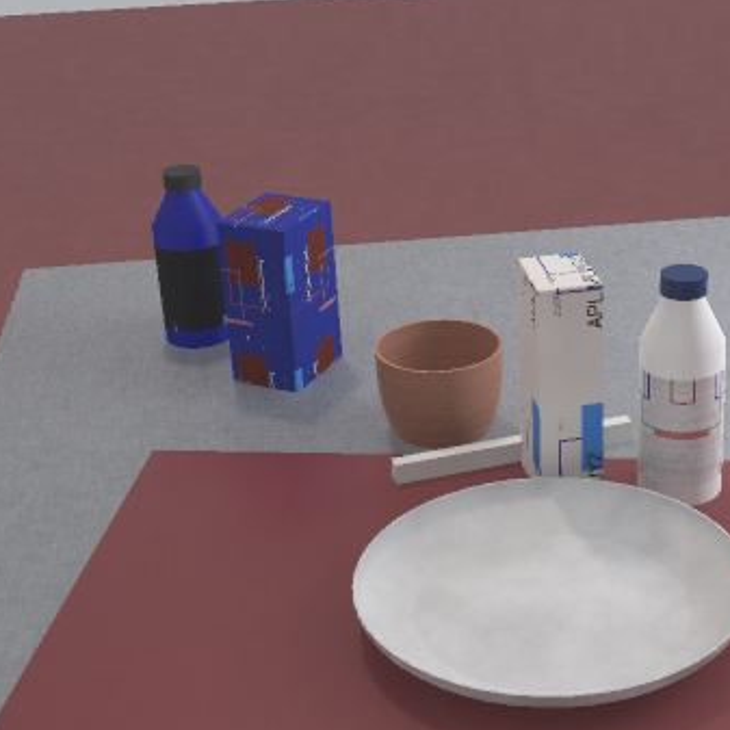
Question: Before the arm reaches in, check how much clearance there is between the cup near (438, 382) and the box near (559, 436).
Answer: about 4.0 cm

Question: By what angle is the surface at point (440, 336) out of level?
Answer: about 89°

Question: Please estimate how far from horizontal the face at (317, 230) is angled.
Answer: about 90°

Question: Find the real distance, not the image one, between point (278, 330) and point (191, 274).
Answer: about 11.6 cm

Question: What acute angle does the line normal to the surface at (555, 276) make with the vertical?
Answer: about 0°

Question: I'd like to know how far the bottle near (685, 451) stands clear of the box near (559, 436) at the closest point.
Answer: about 2.6 cm

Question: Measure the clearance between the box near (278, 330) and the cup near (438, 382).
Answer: about 8.2 cm

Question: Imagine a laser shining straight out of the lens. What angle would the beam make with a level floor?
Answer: about 25°

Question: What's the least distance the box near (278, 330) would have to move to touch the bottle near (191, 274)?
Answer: about 4.7 cm

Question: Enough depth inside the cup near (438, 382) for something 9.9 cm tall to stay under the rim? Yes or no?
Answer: no

